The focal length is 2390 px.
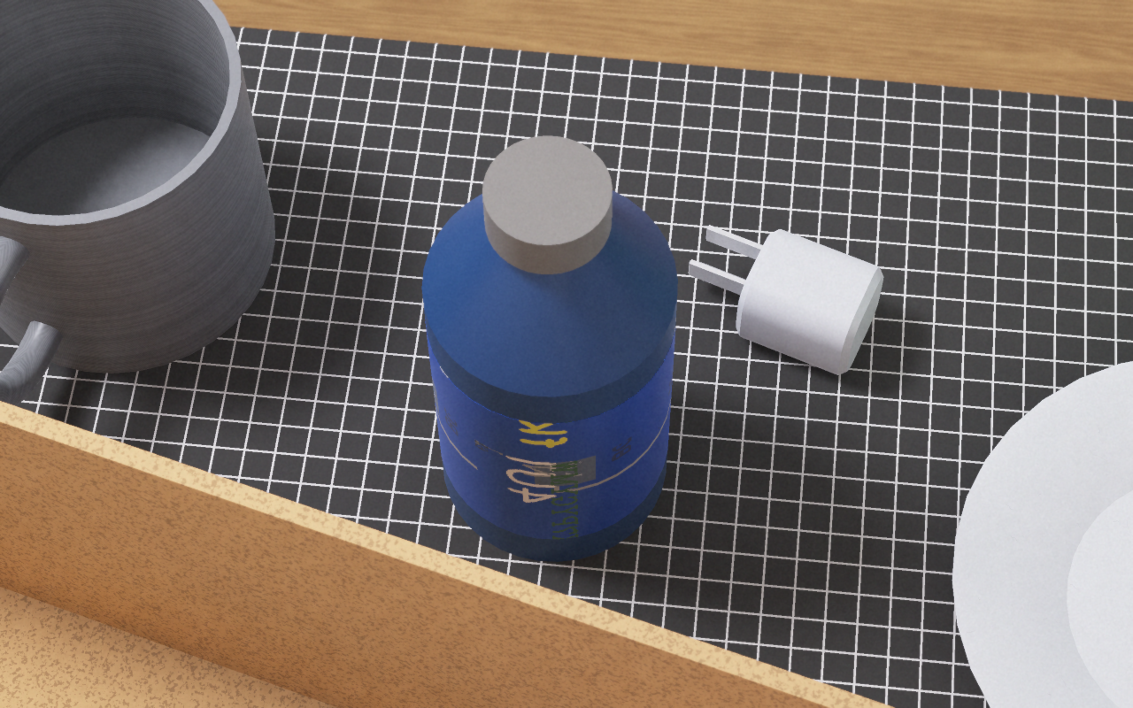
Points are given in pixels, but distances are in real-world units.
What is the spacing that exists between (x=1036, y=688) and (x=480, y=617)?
6.67 inches

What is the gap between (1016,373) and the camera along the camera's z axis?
0.685 meters

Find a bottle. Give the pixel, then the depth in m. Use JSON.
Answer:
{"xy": [551, 354], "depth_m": 0.567}

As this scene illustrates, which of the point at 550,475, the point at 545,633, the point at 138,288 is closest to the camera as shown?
the point at 545,633

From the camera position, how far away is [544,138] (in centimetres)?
55.8

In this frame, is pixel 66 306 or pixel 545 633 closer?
pixel 545 633

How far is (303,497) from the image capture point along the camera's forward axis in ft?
2.191

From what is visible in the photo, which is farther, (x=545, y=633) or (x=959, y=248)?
(x=959, y=248)

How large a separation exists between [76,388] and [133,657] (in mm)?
87

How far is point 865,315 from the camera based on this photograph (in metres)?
0.668

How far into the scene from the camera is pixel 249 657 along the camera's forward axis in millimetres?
625

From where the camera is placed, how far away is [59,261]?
633 millimetres

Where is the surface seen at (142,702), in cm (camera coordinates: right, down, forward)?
(-11.3, 9.3, 63.6)

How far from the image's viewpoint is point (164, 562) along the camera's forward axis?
586mm

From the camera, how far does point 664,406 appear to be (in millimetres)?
619

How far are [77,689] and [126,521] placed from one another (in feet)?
0.284

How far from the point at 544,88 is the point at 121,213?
165 millimetres

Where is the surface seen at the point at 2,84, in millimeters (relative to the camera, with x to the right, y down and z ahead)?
(-162, -78, 687)
